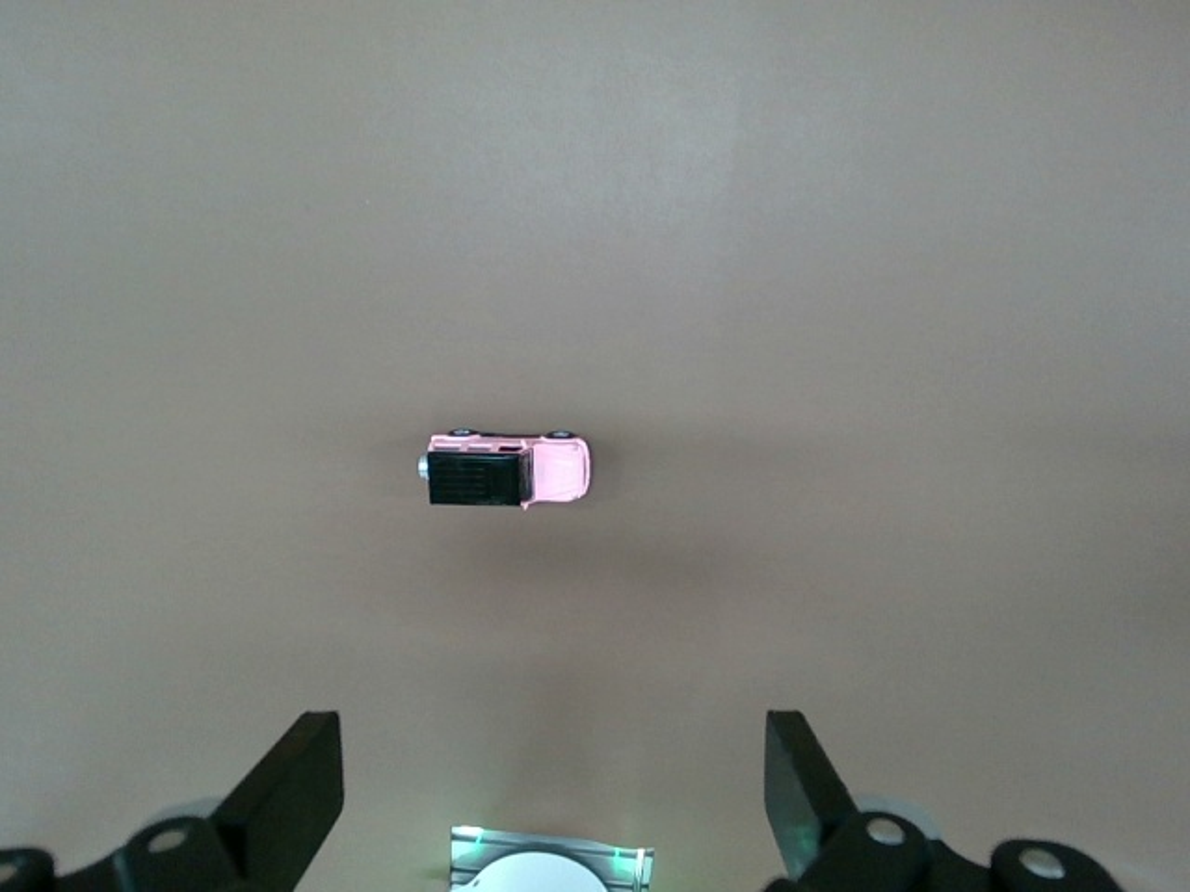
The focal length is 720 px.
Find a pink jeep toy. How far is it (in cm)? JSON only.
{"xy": [469, 465], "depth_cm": 54.3}
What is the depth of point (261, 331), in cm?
57.4
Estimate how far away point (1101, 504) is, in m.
0.584
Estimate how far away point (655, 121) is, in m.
0.522
